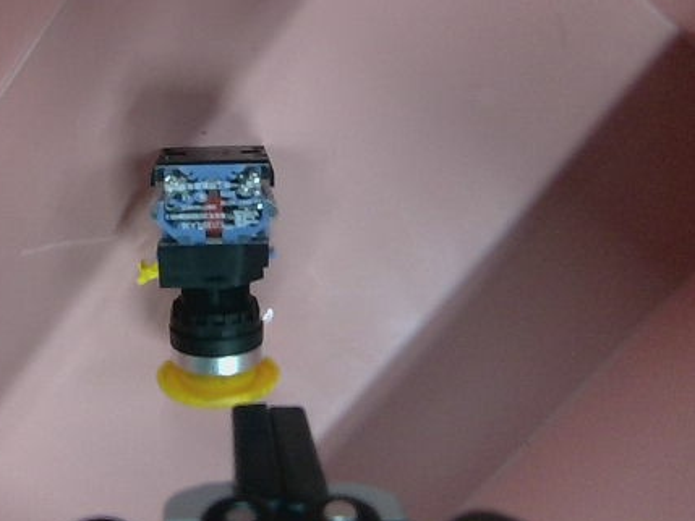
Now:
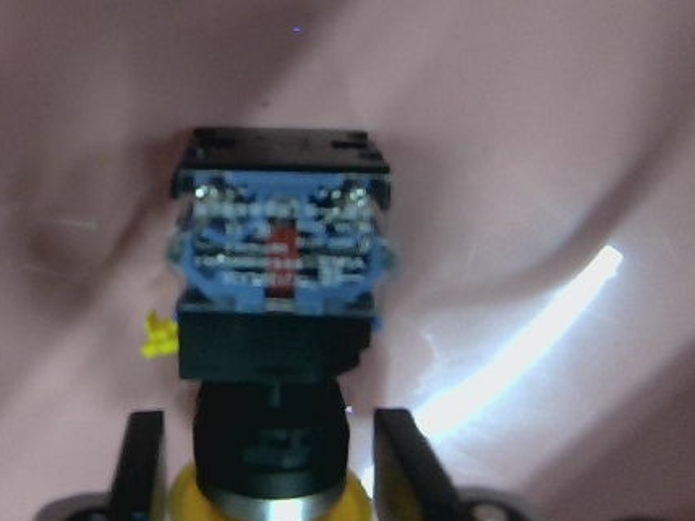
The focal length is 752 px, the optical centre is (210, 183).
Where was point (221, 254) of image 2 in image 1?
[180, 213]
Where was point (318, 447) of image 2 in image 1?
[242, 325]
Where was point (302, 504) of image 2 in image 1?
[236, 359]
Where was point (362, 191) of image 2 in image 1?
[256, 174]
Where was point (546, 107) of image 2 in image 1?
[365, 126]
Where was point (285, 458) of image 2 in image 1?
[223, 331]
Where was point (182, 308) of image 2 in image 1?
[160, 246]
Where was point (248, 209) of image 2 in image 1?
[194, 186]
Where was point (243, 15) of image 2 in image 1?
[187, 82]
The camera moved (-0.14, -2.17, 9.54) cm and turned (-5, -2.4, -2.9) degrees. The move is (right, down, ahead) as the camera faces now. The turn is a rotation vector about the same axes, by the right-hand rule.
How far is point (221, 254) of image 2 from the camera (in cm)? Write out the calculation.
Match in image 1: (180, 213)
Lens distortion: small
With the camera's turn undone = (180, 213) rotated by (5, 2.4, 2.9) degrees = (212, 147)
Disparity in y = 147 - 254 = -107 px
Pixels from centre = 147 - 183 = -36 px
Depth = (focal length * move down - pixels from centre * move ahead) / disparity = (752 * (-2.17) - (-36) * 9.54) / (-107) = (-1631.84 - (-343.44)) / (-107) = -1288.4 / (-107) = 12.0 cm
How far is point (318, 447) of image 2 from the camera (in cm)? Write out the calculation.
Match in image 1: (242, 325)
Lens distortion: small
With the camera's turn undone = (242, 325) rotated by (5, 2.4, 2.9) degrees = (268, 260)
Disparity in y = 260 - 447 = -187 px
Pixels from centre = 260 - 183 = 77 px
Depth = (focal length * move down - pixels from centre * move ahead) / disparity = (752 * (-2.17) - 77 * 9.54) / (-187) = (-1631.84 - 734.58) / (-187) = -2366.42 / (-187) = 12.7 cm
